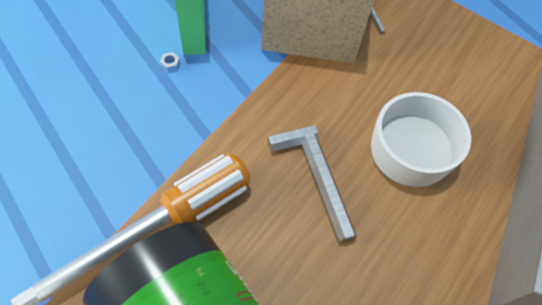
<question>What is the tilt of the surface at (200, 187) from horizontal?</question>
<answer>7 degrees</answer>
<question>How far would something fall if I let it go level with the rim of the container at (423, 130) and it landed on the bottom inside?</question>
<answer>0.7 in</answer>
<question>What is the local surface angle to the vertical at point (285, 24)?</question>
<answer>0 degrees</answer>
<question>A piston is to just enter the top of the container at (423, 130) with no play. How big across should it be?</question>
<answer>1.7 in</answer>
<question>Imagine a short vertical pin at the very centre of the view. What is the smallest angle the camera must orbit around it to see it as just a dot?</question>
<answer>28 degrees</answer>
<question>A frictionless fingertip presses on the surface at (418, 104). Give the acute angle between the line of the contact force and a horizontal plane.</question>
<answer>4 degrees</answer>
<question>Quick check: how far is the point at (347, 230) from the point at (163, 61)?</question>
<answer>5.5 in</answer>
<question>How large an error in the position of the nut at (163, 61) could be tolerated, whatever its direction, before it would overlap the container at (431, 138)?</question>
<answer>4.5 in</answer>
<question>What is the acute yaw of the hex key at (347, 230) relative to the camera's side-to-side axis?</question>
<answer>73 degrees</answer>
